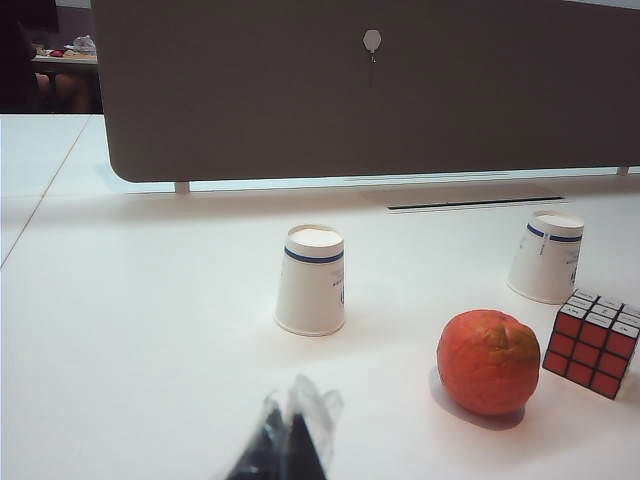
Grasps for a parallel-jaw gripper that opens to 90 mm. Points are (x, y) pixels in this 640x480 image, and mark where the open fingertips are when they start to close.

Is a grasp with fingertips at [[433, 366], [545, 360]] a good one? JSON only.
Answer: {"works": true}

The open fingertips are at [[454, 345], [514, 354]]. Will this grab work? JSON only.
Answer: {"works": false, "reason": "too_narrow"}

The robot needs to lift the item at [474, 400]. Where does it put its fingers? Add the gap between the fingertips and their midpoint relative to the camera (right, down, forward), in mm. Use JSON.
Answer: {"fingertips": [[429, 350], [547, 370]], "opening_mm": 85, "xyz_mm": [117, 88, 337]}

